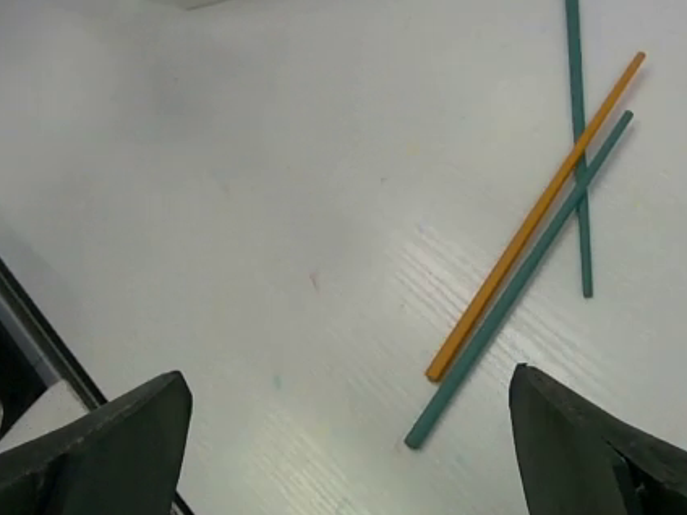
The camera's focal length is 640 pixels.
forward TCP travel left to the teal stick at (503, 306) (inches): 4.2
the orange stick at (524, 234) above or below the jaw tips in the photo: above
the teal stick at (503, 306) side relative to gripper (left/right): right
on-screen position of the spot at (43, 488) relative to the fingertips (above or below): below
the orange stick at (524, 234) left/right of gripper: right
